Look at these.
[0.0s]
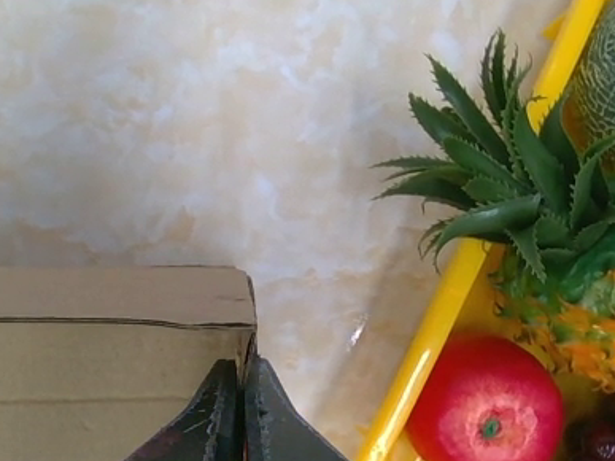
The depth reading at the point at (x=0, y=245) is 337 mm.
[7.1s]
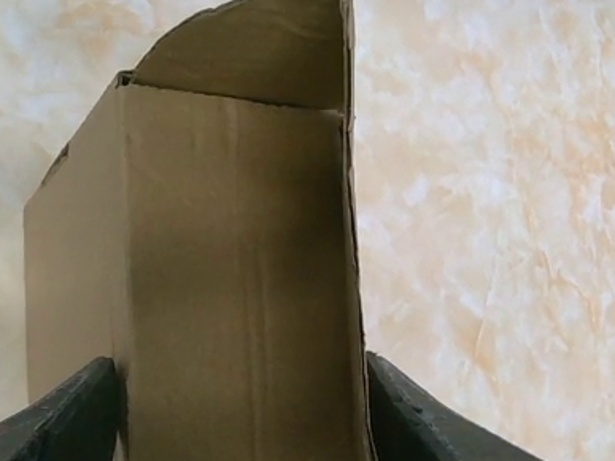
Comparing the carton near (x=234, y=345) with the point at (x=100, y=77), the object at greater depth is the point at (x=100, y=77).
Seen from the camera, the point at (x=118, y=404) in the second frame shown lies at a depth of 130 mm.
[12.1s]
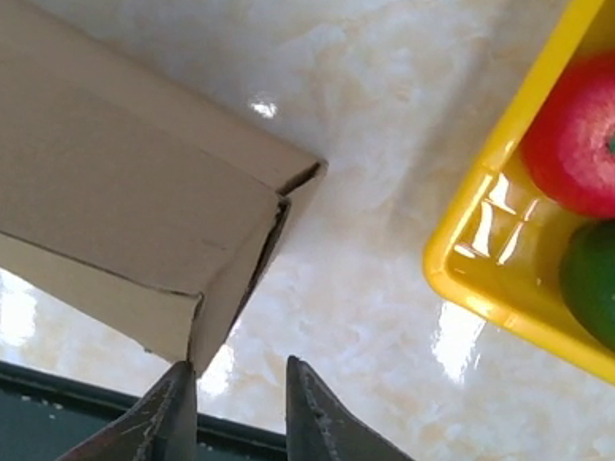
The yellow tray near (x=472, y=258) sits 349 mm from the camera.
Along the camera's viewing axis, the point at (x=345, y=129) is 355 mm out.
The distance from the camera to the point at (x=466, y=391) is 372 mm.
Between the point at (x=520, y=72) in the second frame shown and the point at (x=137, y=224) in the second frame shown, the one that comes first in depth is the point at (x=137, y=224) in the second frame shown.
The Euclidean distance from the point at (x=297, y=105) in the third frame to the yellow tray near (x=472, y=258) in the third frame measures 128 mm.
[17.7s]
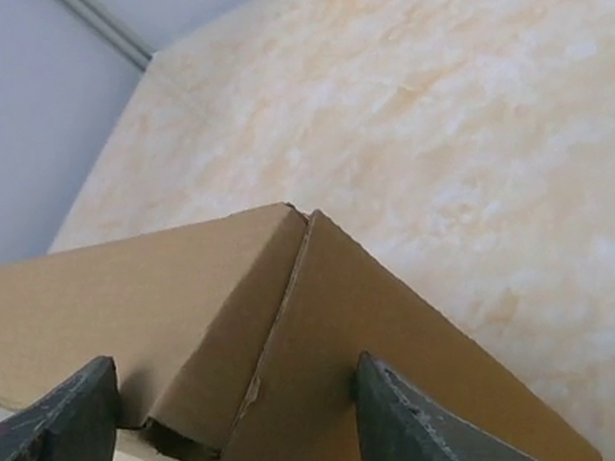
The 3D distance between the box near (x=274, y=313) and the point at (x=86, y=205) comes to 736 mm.
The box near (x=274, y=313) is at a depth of 138 mm.
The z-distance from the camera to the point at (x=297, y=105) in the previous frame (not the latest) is 355 mm.
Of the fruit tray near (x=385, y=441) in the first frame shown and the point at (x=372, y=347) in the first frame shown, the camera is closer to the fruit tray near (x=385, y=441) in the first frame shown.
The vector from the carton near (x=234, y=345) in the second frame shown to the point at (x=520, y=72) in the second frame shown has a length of 421 mm.
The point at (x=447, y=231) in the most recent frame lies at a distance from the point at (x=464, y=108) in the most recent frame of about 95 mm.
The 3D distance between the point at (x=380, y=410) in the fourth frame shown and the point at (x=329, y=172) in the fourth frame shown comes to 368 mm.
